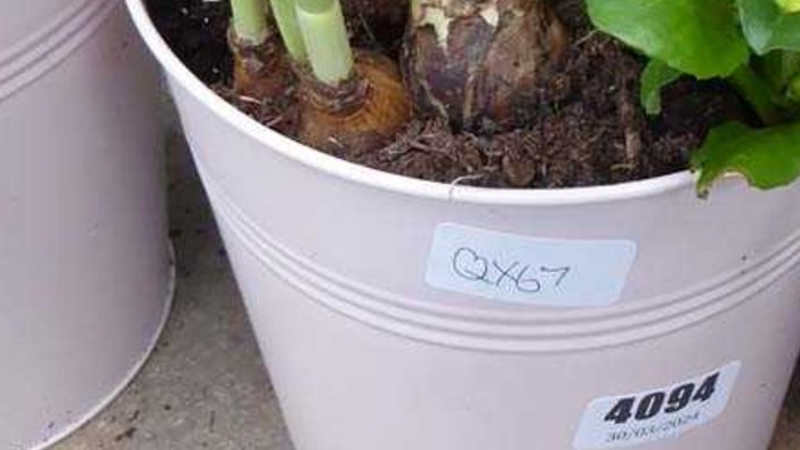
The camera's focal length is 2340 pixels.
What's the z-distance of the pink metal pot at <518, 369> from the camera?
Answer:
About 55.1 centimeters.
